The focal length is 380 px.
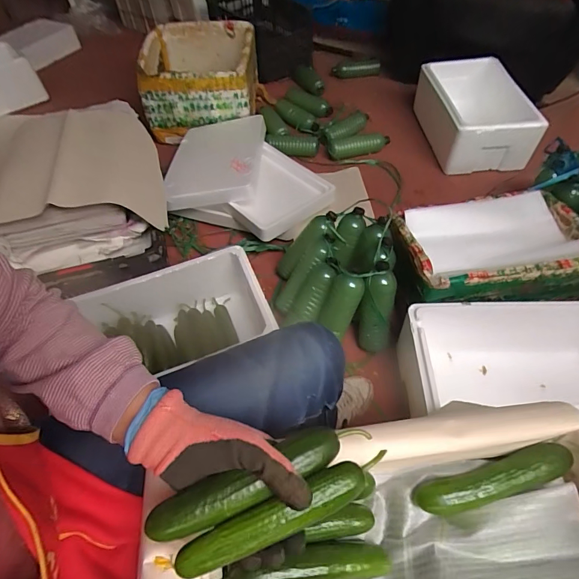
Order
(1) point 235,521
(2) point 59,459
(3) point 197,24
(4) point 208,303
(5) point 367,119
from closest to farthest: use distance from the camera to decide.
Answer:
(1) point 235,521 → (2) point 59,459 → (4) point 208,303 → (3) point 197,24 → (5) point 367,119

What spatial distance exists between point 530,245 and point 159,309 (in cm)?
91.9

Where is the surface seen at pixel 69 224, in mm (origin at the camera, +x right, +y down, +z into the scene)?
(-510, -151, 893)

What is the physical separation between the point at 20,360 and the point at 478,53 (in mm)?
1875

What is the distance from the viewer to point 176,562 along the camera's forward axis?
11.75 inches

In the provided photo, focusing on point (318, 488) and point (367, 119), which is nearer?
point (318, 488)

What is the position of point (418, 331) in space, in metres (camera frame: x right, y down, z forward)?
(0.272, 0.089, 0.803)

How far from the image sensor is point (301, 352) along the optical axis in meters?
0.427

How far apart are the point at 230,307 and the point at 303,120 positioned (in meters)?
0.814

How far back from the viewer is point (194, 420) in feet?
1.043

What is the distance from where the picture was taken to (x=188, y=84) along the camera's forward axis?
1.192m

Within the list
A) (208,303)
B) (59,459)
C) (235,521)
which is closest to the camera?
(235,521)

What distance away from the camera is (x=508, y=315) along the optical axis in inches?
32.79

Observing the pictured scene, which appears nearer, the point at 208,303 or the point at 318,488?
the point at 318,488

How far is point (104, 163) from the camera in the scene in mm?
1116

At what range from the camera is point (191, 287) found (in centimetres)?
96.0

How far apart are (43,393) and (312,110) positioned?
145.1 cm

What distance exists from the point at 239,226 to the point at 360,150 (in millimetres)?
581

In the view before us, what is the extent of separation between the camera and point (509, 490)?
1.301ft

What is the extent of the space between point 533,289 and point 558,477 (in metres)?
0.571

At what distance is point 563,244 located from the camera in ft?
2.928

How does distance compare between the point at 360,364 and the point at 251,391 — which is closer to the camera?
the point at 251,391

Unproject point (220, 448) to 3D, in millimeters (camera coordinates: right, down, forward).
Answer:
(-55, 127, 307)
